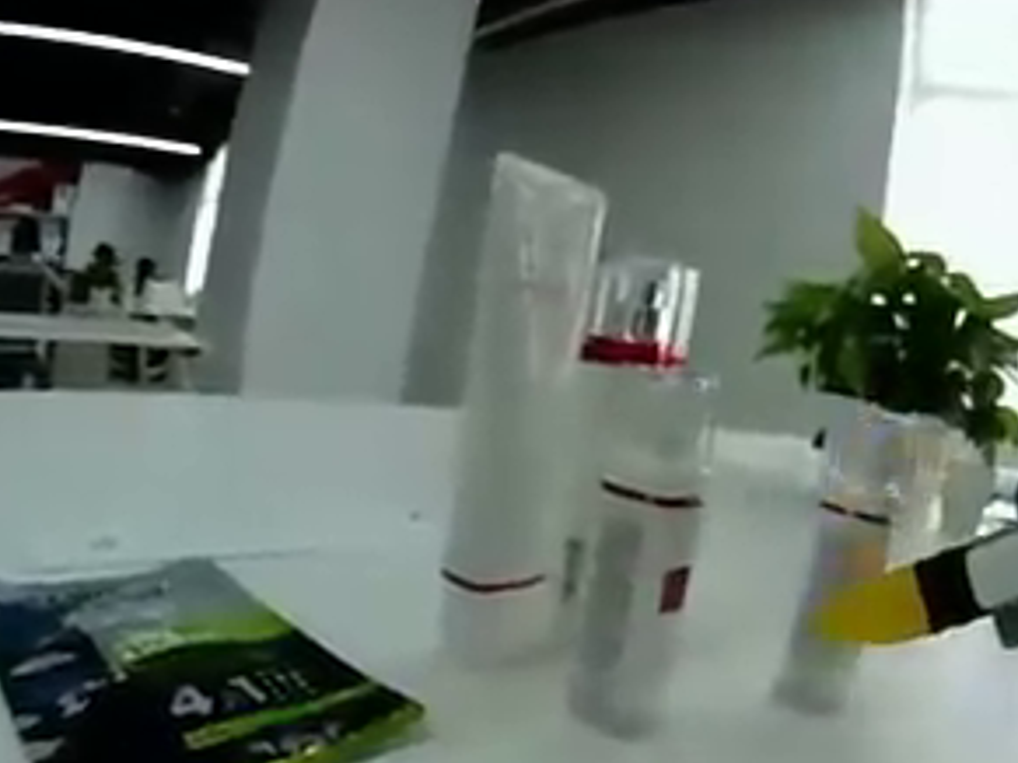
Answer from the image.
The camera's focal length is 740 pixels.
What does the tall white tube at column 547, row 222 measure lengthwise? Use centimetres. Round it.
Looks like 18 centimetres.
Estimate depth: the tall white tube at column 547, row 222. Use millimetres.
250 millimetres from the camera.
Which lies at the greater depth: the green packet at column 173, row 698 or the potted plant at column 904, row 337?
The potted plant, by depth.
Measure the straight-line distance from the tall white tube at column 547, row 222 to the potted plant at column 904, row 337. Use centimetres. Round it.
It comes to 71 centimetres.
